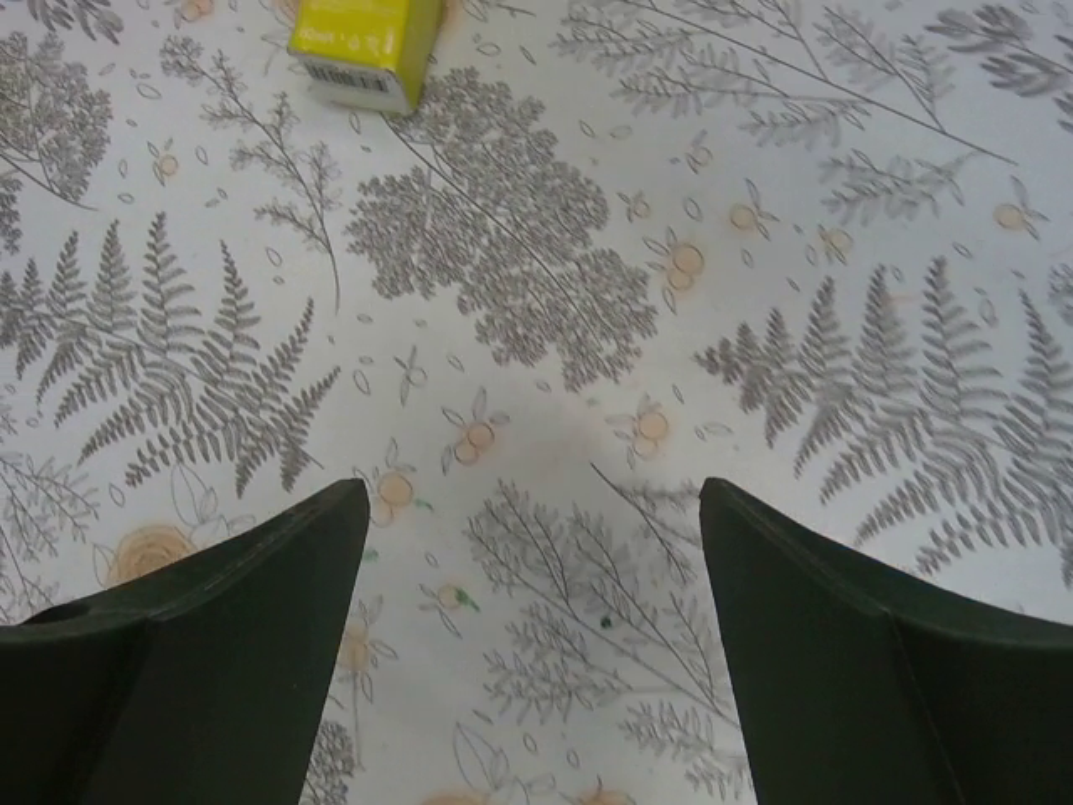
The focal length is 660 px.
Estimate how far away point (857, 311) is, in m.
0.224
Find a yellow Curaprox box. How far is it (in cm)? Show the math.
Pixel: (362, 49)
Opposite edges: (297, 57), (428, 57)
Apparent size = 428 - 297 = 131 px
True size ≈ 4.6 cm
Depth = focal length * true size / apparent size = 660 * 4.6 / 131 = 23.2 cm
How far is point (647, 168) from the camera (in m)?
0.234
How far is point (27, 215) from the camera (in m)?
0.260
